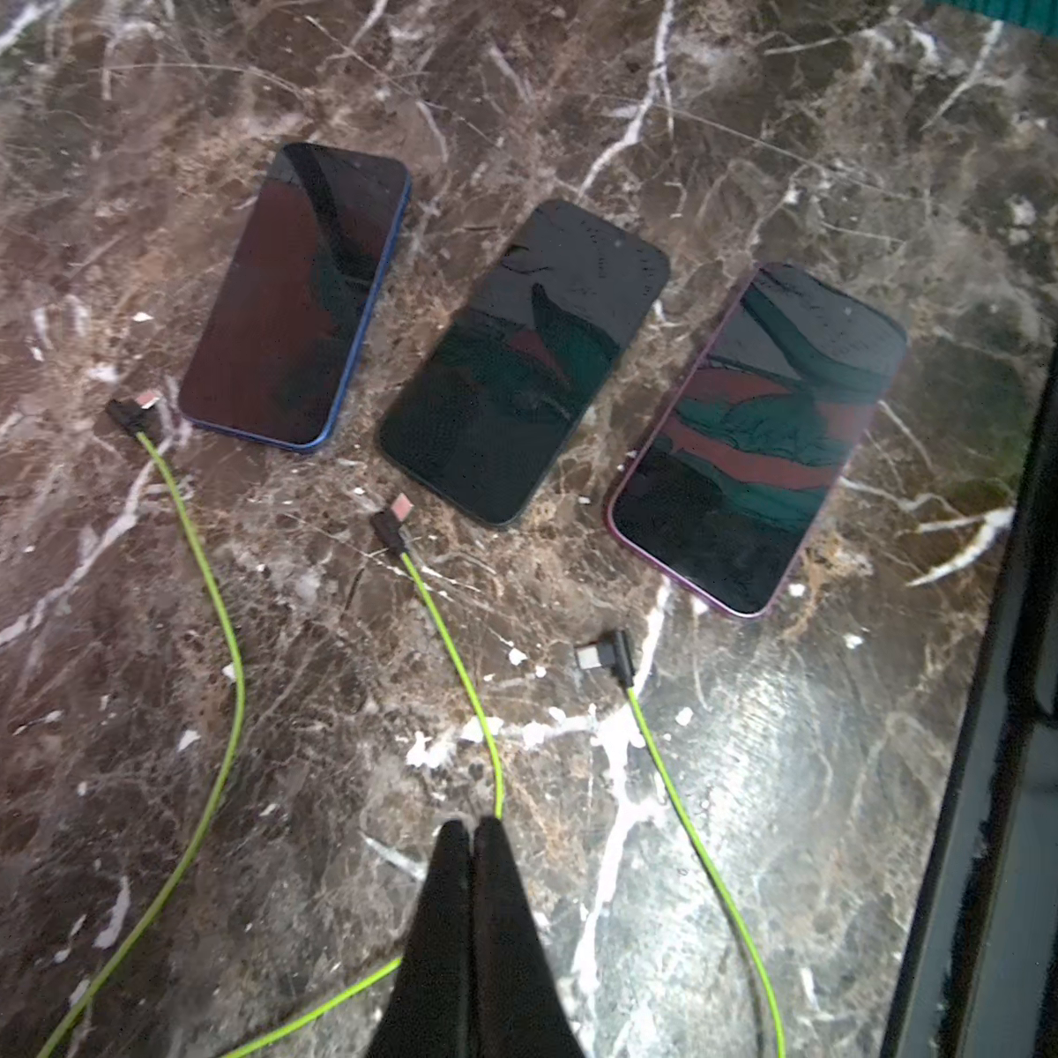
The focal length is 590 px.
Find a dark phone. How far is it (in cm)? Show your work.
Location: (265, 380)
Edge pixels: (247, 437), (343, 150)
Apparent span = √((343 - 247)² + (437 - 150)²) = 303 px
Real span ≈ 14.6 cm
Distance = focal length × real span / apparent span = 590 × 14.6 / 303 = 28.4 cm
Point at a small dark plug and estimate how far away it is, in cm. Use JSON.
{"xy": [612, 651], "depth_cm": 22.8}
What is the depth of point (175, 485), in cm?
25.6
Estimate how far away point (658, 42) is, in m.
0.33
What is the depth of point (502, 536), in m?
0.25
